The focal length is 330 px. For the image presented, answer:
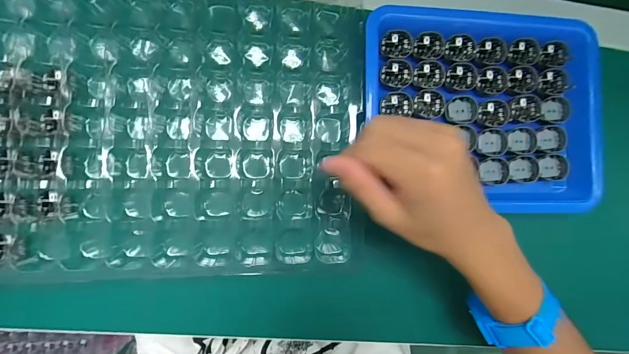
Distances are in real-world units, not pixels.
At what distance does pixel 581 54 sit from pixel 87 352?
0.889 meters

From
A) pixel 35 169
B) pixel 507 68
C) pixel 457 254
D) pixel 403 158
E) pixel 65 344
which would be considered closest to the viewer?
pixel 403 158

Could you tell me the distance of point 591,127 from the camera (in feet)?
0.949

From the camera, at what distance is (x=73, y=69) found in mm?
259

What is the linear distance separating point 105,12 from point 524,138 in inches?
14.84

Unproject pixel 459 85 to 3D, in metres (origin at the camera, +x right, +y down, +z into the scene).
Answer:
(0.130, -0.082, 0.293)

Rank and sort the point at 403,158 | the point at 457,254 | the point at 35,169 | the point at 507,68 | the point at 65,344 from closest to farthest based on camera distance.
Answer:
the point at 403,158
the point at 457,254
the point at 35,169
the point at 507,68
the point at 65,344

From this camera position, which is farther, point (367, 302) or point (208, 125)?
point (367, 302)

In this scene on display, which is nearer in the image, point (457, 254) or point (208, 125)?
point (457, 254)

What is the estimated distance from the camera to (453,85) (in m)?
0.293

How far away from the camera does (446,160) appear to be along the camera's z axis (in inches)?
7.30

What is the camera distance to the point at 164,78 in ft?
0.890

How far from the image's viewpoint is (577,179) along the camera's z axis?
0.298 metres

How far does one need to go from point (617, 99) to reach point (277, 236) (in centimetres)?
37.5

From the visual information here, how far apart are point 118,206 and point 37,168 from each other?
67 millimetres

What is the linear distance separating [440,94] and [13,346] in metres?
0.851

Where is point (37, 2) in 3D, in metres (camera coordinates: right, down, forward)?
(-0.221, -0.139, 0.262)

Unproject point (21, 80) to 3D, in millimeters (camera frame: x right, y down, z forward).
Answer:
(-227, -75, 255)

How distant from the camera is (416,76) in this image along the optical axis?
0.289 metres

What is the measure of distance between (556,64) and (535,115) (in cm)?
5.3

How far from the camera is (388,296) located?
298mm

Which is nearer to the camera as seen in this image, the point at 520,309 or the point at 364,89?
the point at 520,309

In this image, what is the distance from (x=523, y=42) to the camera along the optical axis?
300mm
